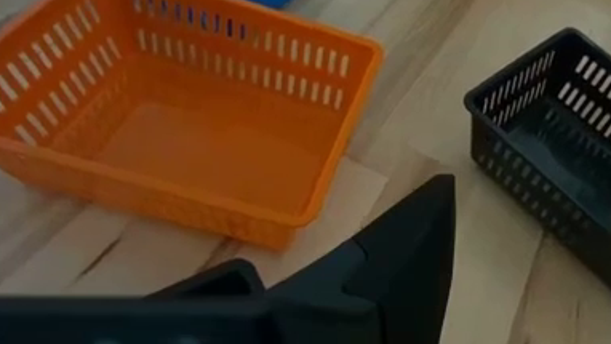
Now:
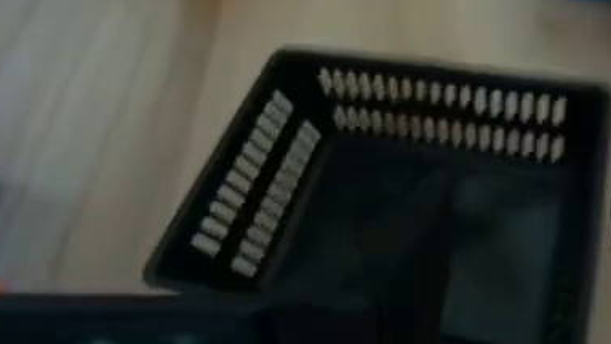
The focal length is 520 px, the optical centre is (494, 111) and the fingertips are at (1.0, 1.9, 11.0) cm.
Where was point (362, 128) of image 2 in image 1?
[573, 107]
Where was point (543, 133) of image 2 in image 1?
out of view
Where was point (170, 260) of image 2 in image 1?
[477, 100]
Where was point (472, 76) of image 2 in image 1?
out of view
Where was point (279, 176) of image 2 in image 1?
[516, 101]
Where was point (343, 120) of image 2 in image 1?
[563, 93]
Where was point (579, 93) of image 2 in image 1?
out of view
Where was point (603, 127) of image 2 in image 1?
out of view
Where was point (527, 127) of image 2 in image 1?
out of view
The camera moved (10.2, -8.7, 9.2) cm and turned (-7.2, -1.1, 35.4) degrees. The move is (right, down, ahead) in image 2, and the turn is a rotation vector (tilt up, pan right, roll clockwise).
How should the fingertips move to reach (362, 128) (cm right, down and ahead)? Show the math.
In image 1: (573, 107)
Lens distortion: small
With the camera's turn undone = (573, 107) rotated by (7.2, 1.1, -35.4) degrees = (547, -4)
Parallax in x = 547 - 362 = 185 px
Pixels from centre = 547 - 494 = 53 px
Depth = (focal length * move right - pixels from centre * move ahead) / parallax = (520 * 10.2 - 53 * 9.2) / 185 = (5304 - 487.6) / 185 = 4816.4 / 185 = 26.0 cm
Right of the camera = (x - centre x) * depth / focal length = (362 - 494) * 26.0 / 520 = -6.6 cm
Down from the camera = (y - centre y) * depth / focal length = (128 - 111) * 26.0 / 520 = 0.8 cm
From the fingertips = (right, down, depth) - fingertips = (-6.6, 0.8, 26.0) - (1.0, 1.9, 11.0) = (-7.6, -1.1, 15.0) cm
Between the fingers? no
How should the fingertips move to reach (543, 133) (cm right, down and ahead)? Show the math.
In image 1: out of view, so can't triangulate
Depth: about 23.4 cm
Right of the camera = (x - centre x) * depth / focal length = (543 - 494) * 23.4 / 520 = 2.2 cm
Down from the camera = (y - centre y) * depth / focal length = (133 - 111) * 23.4 / 520 = 1.0 cm
From the fingertips = (right, down, depth) - fingertips = (2.2, 1.0, 23.4) - (1.0, 1.9, 11.0) = (1.2, -0.9, 12.4) cm
Between the fingers? no
